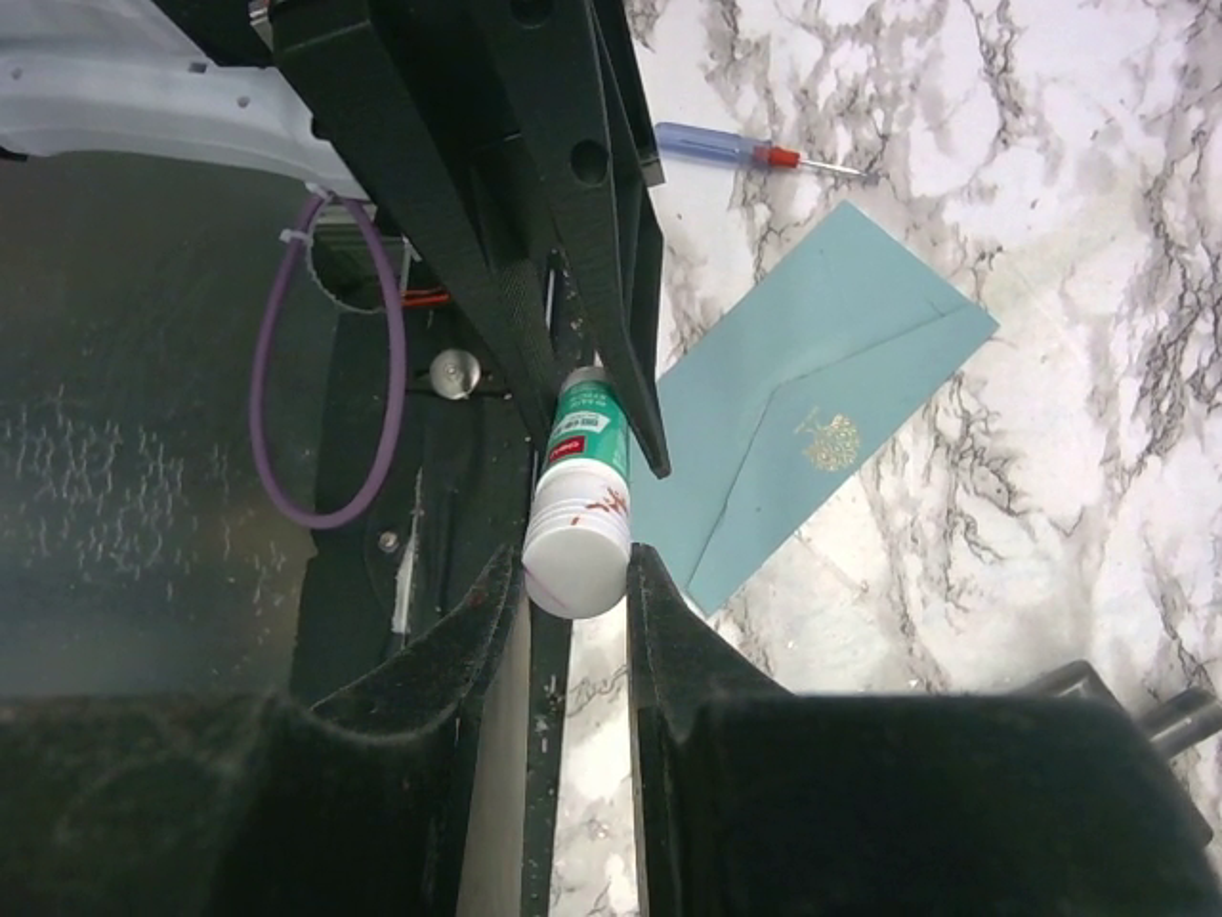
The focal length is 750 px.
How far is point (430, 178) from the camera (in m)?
0.16
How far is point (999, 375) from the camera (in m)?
0.40
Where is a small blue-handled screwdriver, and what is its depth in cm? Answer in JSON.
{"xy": [690, 142], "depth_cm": 43.4}
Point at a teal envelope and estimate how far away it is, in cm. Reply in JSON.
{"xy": [812, 371], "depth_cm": 40.7}
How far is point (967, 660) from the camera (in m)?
0.37
